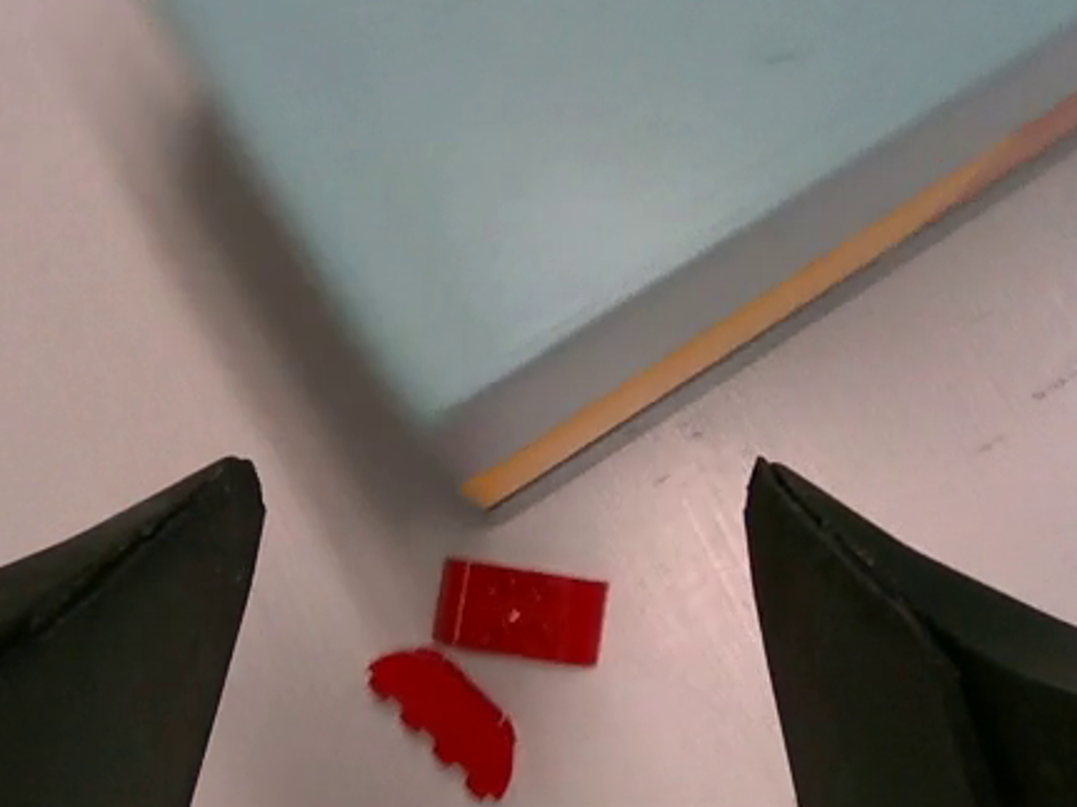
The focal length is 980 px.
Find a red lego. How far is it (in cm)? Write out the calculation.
Pixel: (528, 613)
Opposite edges: (440, 599), (601, 625)
Span in pixels = sqrt((601 - 440)^2 + (625 - 599)^2) = 163 px
Physical span: about 6.0 cm
Distance = focal length * physical span / span in pixels = 980 * 6.0 / 163 = 36.1 cm
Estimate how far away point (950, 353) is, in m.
0.39
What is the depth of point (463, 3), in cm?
16.7
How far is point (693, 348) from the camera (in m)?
0.24
